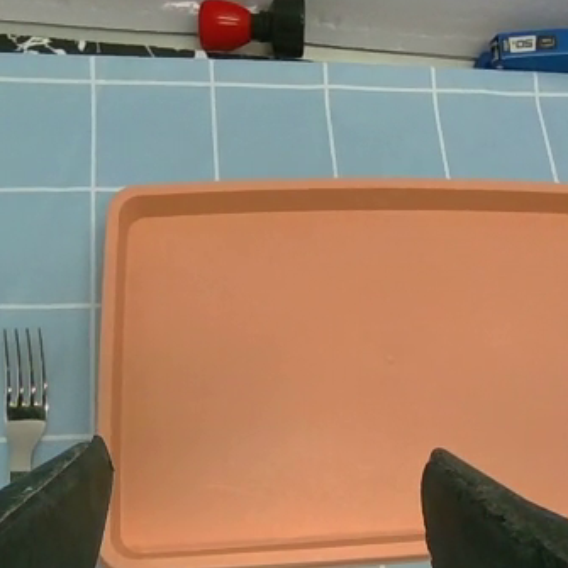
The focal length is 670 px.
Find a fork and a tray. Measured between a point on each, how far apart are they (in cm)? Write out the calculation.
Fork: pixel (27, 390), depth ≈ 38.8 cm
Tray: pixel (306, 336), depth ≈ 40.3 cm
Difference in the image plane ≈ 16.6 cm
Depth difference = 40.3 - 38.8 = 1.5 cm
Straight-line distance = √(difference in the image plane² + depth difference²) = √(16.6² + 1.5²) = 16.7 cm
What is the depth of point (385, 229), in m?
0.430
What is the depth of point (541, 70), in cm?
50.0
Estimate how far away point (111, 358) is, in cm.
36.6
